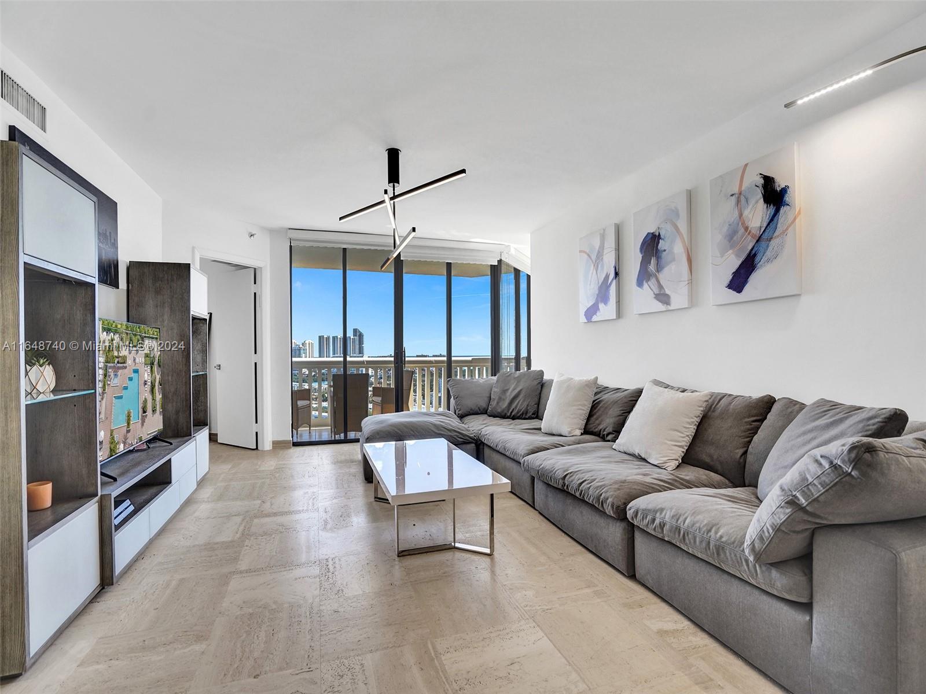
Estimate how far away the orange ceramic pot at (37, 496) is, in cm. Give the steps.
Edges: (39, 481), (39, 511)
Real size ≈ 12.5 cm
Apparent size = 511 − 481 = 30 px
Focal length ≈ 480 px
Distance = focal length × real size ÷ apparent size = 480 × 12.5 ÷ 30 = 200.0 cm
